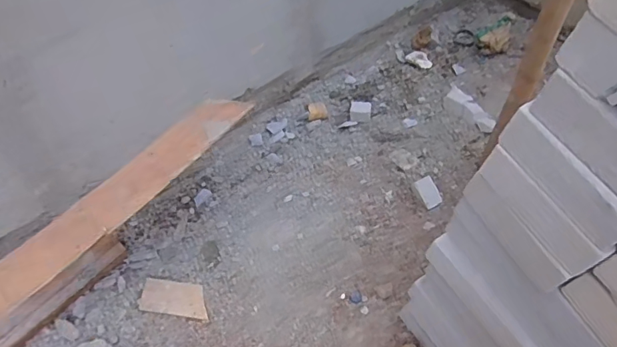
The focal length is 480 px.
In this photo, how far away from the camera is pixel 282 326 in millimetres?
1403

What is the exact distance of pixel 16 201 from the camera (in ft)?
4.453

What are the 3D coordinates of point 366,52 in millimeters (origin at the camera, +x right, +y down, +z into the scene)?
(256, -537, 2138)

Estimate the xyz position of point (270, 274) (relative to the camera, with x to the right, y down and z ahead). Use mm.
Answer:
(-117, 315, 1499)

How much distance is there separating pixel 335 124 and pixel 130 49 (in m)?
0.807

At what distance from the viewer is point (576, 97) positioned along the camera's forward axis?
56.5 centimetres

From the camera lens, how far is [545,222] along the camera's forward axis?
26.45 inches

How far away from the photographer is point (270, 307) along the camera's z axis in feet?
4.725

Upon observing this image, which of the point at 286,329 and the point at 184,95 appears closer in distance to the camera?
the point at 286,329

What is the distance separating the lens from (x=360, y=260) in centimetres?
151.7

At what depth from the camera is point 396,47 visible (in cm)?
216.9

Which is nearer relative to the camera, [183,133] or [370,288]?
[183,133]

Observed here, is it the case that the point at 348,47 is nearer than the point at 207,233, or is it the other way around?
the point at 207,233

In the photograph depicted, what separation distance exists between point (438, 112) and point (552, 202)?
134.2 cm

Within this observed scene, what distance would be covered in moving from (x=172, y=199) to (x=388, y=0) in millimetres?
1258

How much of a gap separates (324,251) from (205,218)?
424 millimetres

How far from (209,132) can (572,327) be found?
91.1 centimetres

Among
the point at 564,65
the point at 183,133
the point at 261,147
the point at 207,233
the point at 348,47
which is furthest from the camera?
the point at 348,47

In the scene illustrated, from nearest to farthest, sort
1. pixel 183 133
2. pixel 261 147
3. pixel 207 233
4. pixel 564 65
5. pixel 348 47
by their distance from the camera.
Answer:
pixel 564 65
pixel 183 133
pixel 207 233
pixel 261 147
pixel 348 47

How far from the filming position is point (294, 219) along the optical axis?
1.625 m

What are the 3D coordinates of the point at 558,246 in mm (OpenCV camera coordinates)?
(348, 102, 671)

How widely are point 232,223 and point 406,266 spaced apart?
1.926ft

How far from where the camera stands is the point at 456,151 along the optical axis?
1.813 m
